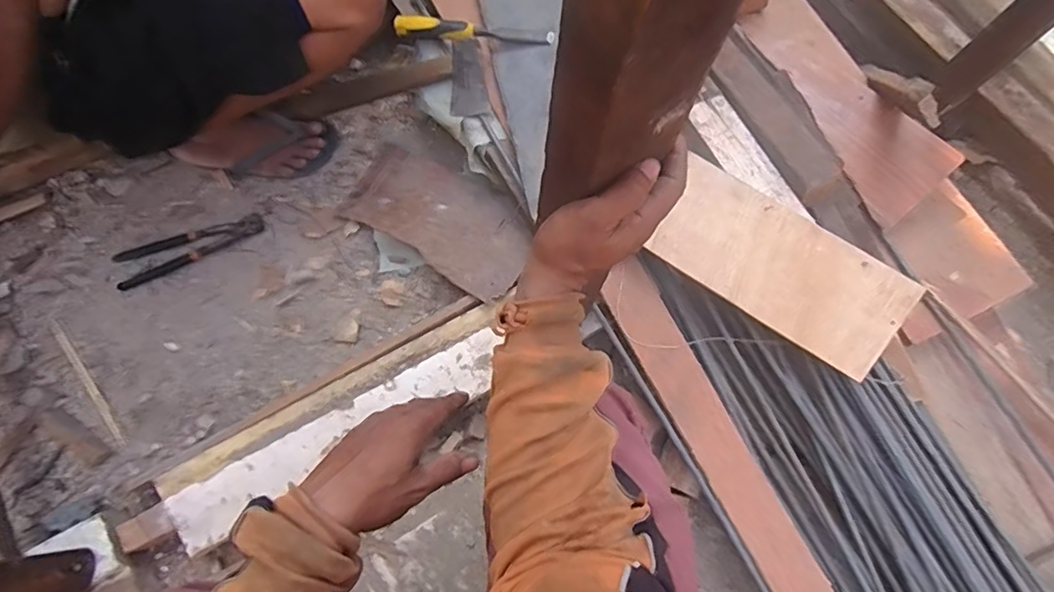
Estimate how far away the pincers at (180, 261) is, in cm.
87.5
